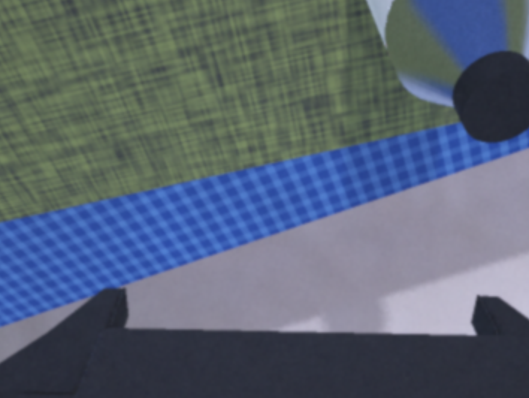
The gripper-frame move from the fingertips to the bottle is 5.9 centimeters right, 5.4 centimeters up and 10.9 centimeters forward.
